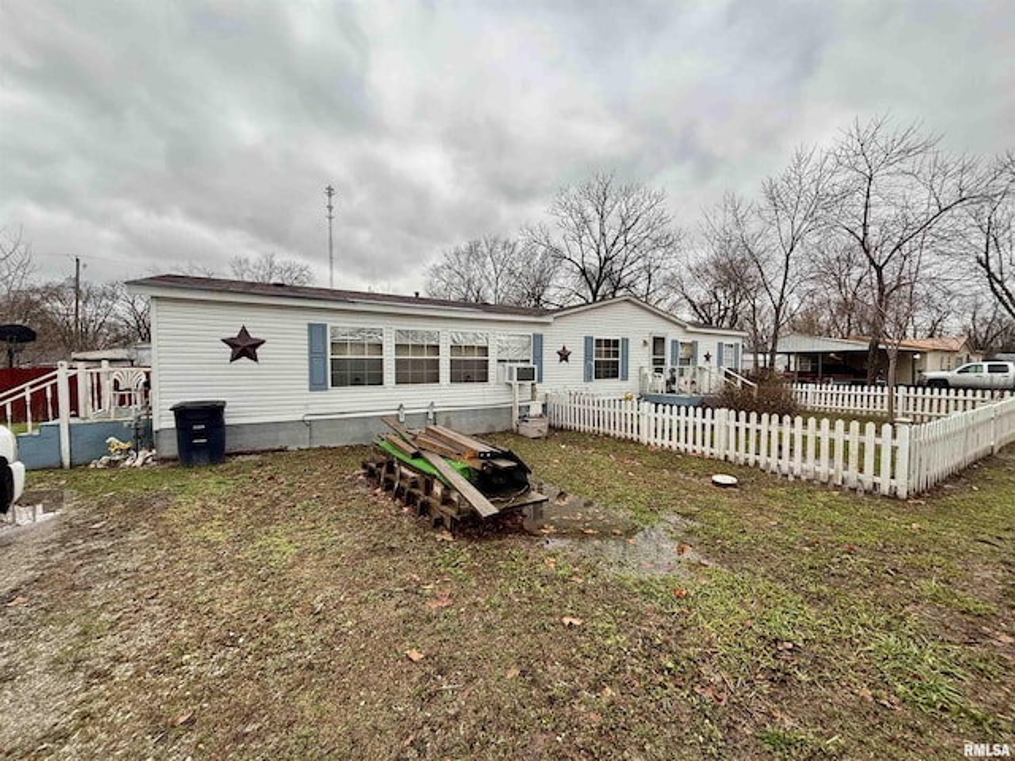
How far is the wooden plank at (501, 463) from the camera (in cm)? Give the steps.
Endpoints: (485, 462), (517, 466)
Real size ~ 36.7 cm
Size in the image = sqrt((517 - 485)**2 + (466 - 462)**2) = 32 px
Focal length ~ 410 px
Depth = focal length * real size / size in the image = 410 * 36.7 / 32 = 470.2 cm
